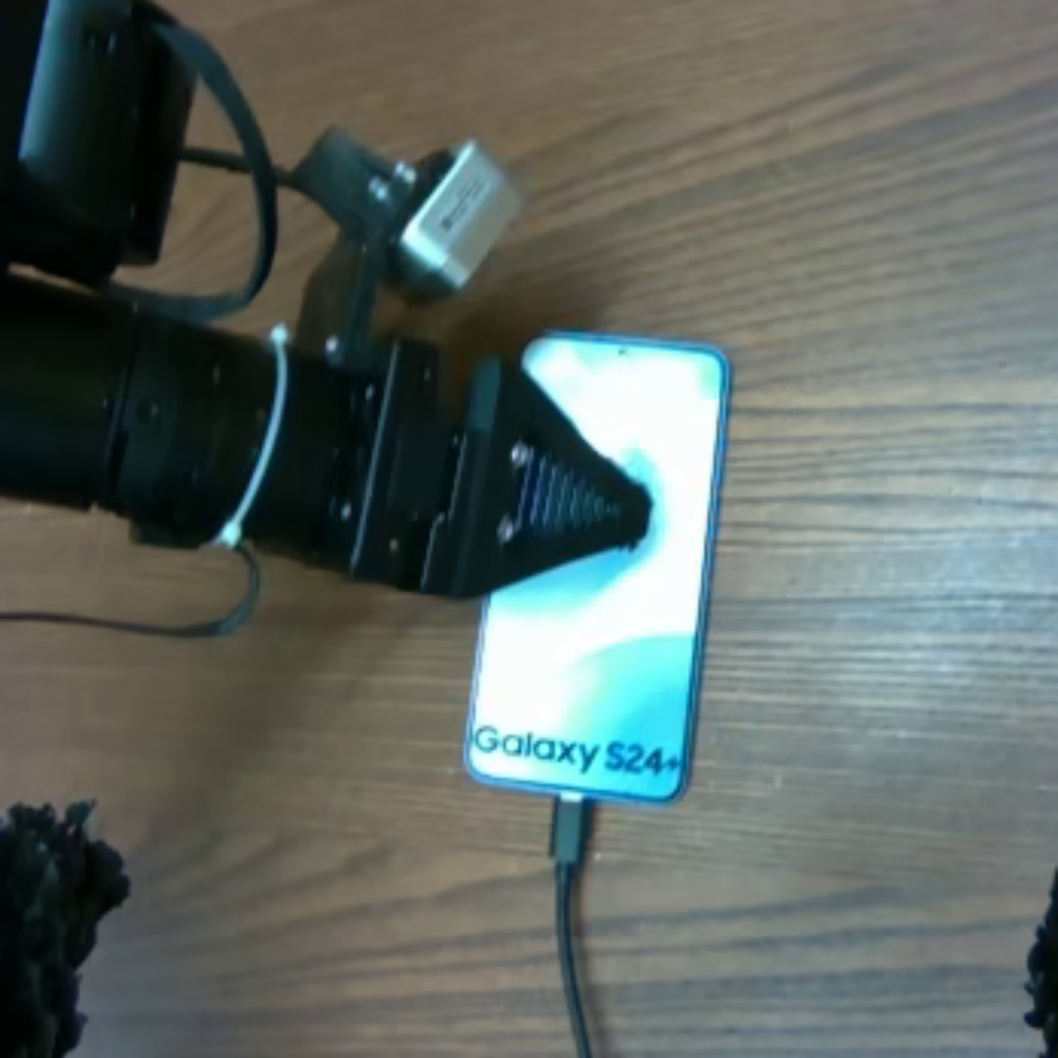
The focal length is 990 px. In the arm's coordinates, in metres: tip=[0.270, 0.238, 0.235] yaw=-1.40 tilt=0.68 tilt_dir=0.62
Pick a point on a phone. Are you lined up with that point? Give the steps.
Phone: pixel (596, 629)
Going straight down, the gripper lands at: (837, 737)
Gap right in the image ≈ -0.081 m
Gap up in the image ≈ 0.036 m
Image right, in the arm's axes = (cos(yaw), sin(yaw)) = (cos(-1.40), sin(-1.40)) = (0.170, -0.985)
Image up, in the arm's axes = (-sin(yaw), cos(yaw)) = (0.985, 0.170)
Move = gap right × image right + gap up × image up = -0.081 × (0.170, -0.985) + 0.036 × (0.985, 0.170) = (0.022, 0.086) m
New position = tip + move = (0.270, 0.238) + (0.022, 0.086) = (0.292, 0.324) m
Distance to move = √(0.022² + 0.086²) = 0.089 m
Lined up (within 0.02 m)? 0.089 ≥ 0.02, so no
